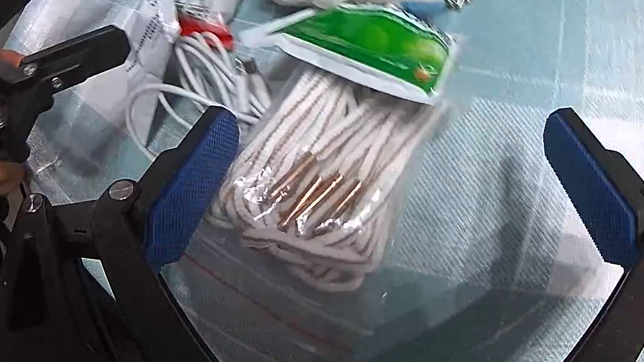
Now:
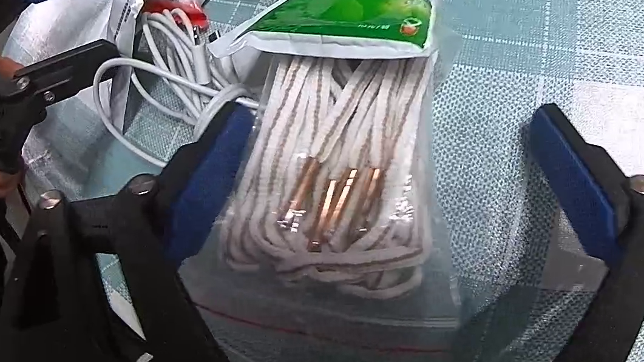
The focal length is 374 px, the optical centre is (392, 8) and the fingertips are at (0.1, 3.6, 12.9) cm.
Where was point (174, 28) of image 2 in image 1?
[209, 53]
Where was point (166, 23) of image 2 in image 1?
[200, 48]
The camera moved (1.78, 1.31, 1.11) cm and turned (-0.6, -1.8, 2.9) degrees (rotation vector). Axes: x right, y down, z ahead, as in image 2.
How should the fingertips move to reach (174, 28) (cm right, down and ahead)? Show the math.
Same point in image 1: (209, 53)
Lens distortion: too large to triangulate
Depth by eye ≈ 13.9 cm
Right of the camera ≈ -9.2 cm
Down from the camera ≈ 0.8 cm
From the fingertips = (right, down, depth) - fingertips = (-9.2, 0.8, 13.9) - (0.1, 3.6, 12.9) = (-9.3, -2.8, 1.0) cm
Between the fingers? no
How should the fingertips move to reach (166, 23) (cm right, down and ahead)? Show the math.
Same point in image 1: (200, 48)
Lens distortion: too large to triangulate
Depth by eye ≈ 14.1 cm
Right of the camera ≈ -9.8 cm
Down from the camera ≈ 0.7 cm
From the fingertips = (right, down, depth) - fingertips = (-9.8, 0.7, 14.1) - (0.1, 3.6, 12.9) = (-9.9, -2.9, 1.2) cm
Between the fingers? no
